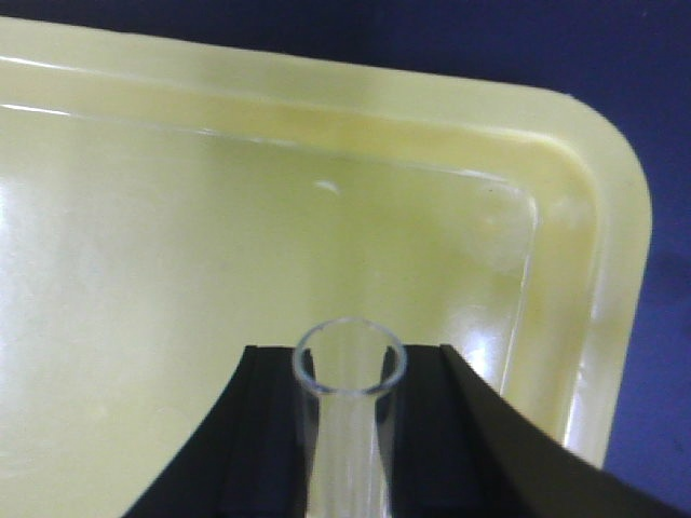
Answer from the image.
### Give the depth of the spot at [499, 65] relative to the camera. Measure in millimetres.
176 mm

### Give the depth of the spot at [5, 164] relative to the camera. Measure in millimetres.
205 mm

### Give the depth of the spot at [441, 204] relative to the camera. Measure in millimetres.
181 mm

